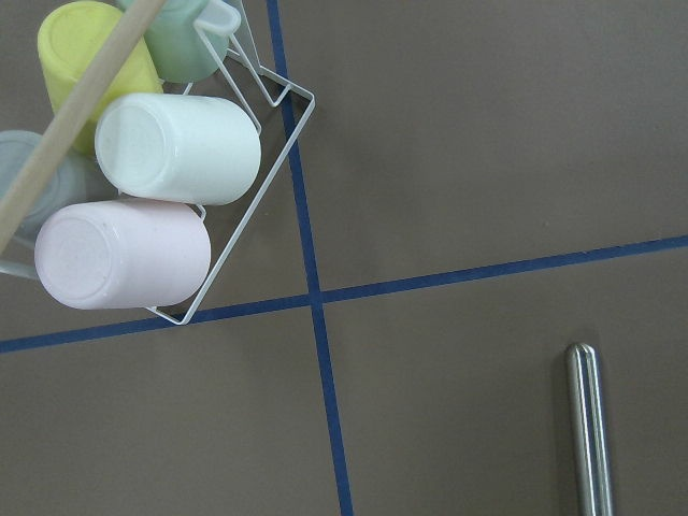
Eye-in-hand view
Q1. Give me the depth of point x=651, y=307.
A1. 42.4 cm.

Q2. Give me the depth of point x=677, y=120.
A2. 44.5 cm.

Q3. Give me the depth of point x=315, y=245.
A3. 42.9 cm.

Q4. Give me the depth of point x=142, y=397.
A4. 41.2 cm.

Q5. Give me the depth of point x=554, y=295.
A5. 42.5 cm.

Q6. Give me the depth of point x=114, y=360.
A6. 41.6 cm.

